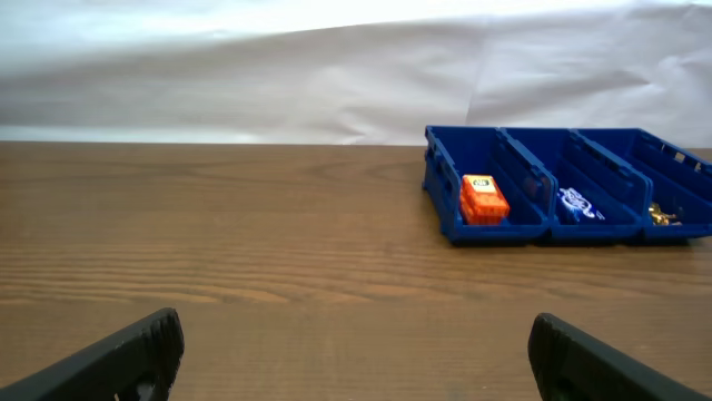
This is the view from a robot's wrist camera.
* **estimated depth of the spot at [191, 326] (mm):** 297
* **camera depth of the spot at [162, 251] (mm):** 375
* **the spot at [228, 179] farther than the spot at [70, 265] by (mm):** 154
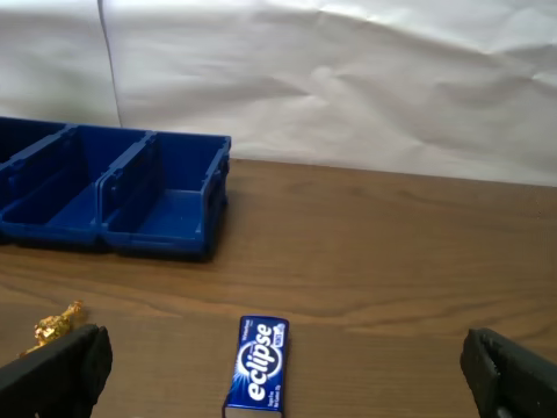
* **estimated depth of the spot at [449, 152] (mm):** 587
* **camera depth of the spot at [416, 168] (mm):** 604
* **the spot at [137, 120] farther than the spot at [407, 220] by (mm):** 100
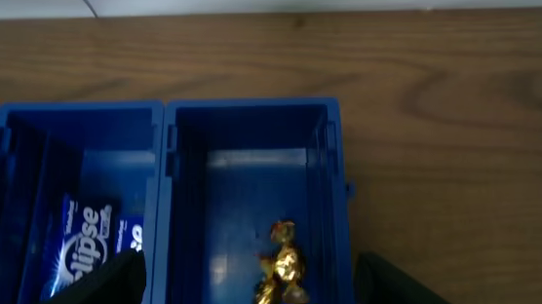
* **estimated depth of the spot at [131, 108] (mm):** 180
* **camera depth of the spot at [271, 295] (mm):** 204
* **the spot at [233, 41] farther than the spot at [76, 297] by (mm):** 224
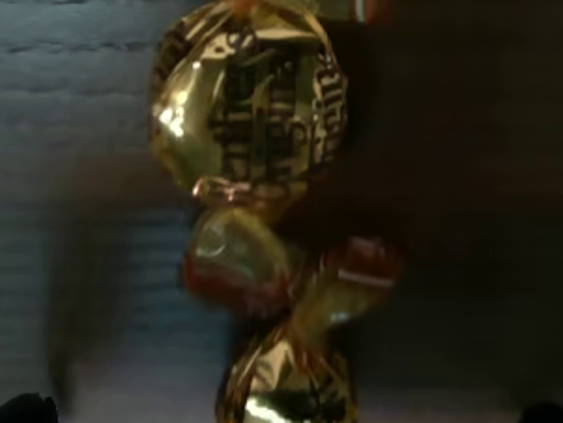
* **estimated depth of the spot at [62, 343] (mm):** 94
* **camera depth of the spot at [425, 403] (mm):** 101
